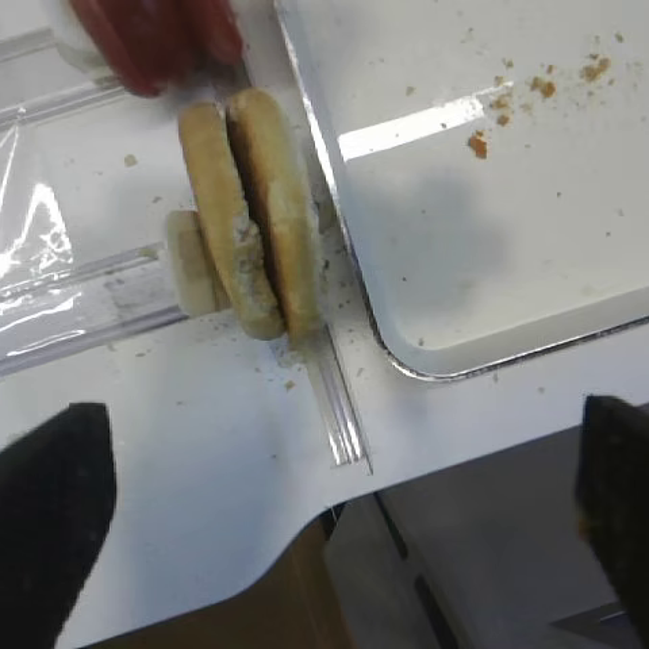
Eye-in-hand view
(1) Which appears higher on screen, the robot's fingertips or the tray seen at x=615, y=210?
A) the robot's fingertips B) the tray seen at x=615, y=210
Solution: B)
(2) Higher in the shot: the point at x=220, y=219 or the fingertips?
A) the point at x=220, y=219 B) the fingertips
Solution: A)
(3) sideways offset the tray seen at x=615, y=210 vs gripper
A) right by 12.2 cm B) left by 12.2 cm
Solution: A)
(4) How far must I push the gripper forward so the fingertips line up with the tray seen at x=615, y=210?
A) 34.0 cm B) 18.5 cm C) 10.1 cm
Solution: B)
